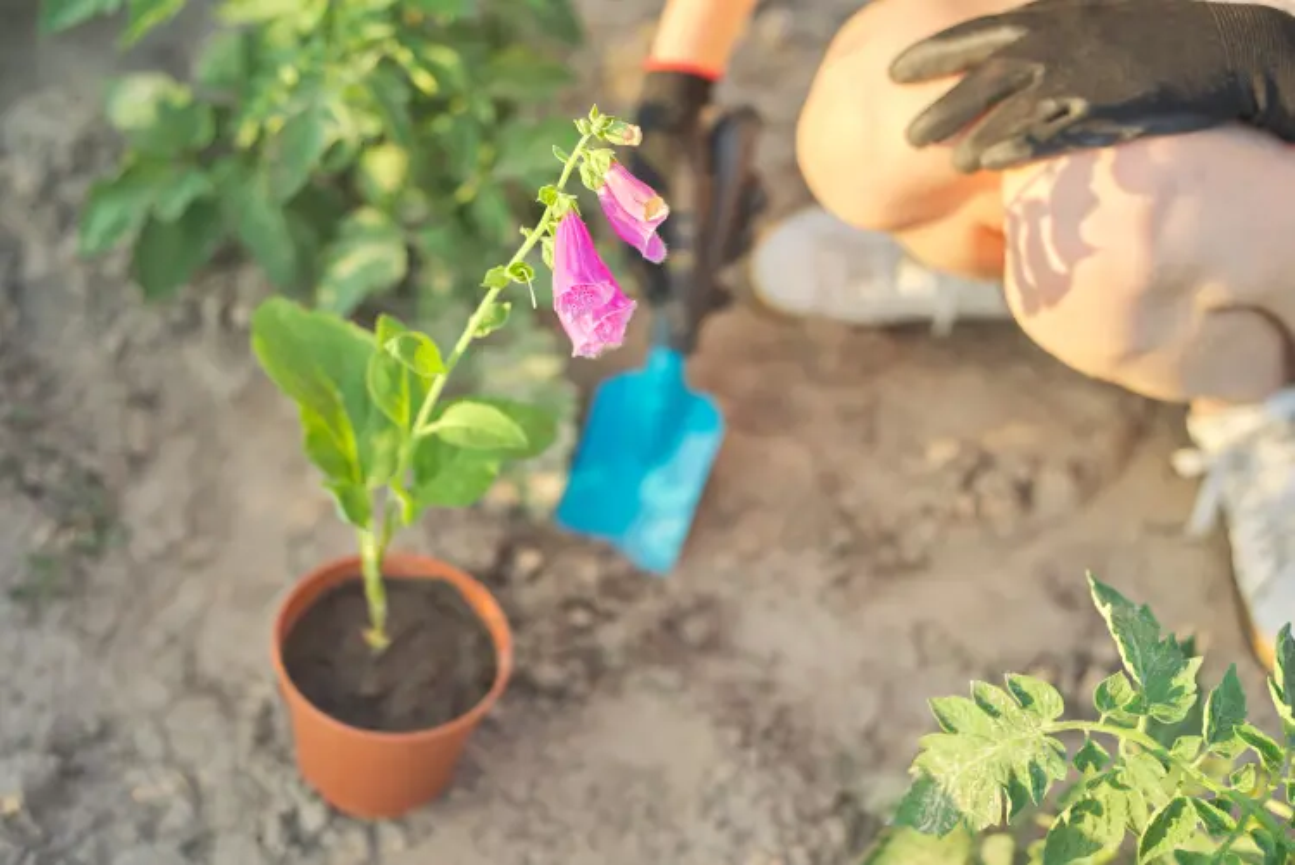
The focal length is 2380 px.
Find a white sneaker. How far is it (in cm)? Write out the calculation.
Pixel: (860, 277)
Endpoints: (753, 252), (1009, 311)
Span in the image = √((1009 - 753)² + (311 - 252)²) = 263 px
True span ≈ 15.7 cm
Distance = focal length × true span / span in the image = 2380 × 15.7 / 263 = 142.1 cm
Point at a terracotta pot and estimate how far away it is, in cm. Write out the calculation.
Pixel: (382, 753)
Endpoints: (361, 815), (410, 556)
Span in the image = √((410 - 361)² + (815 - 556)²) = 264 px
True span ≈ 12.9 cm
Distance = focal length × true span / span in the image = 2380 × 12.9 / 264 = 116.3 cm
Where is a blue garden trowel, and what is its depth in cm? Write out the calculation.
Pixel: (656, 399)
Endpoints: (622, 551), (739, 109)
Span in the image = √((739 - 622)² + (551 - 109)²) = 457 px
True span ≈ 25.5 cm
Distance = focal length × true span / span in the image = 2380 × 25.5 / 457 = 132.8 cm
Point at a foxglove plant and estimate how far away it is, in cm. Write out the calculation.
Pixel: (408, 372)
Endpoints: (330, 491), (636, 180)
Span in the image = √((636 - 330)² + (491 - 180)²) = 436 px
True span ≈ 20.3 cm
Distance = focal length × true span / span in the image = 2380 × 20.3 / 436 = 110.8 cm
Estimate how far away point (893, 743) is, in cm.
126.2
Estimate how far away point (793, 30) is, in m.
1.589
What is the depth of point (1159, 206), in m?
1.088
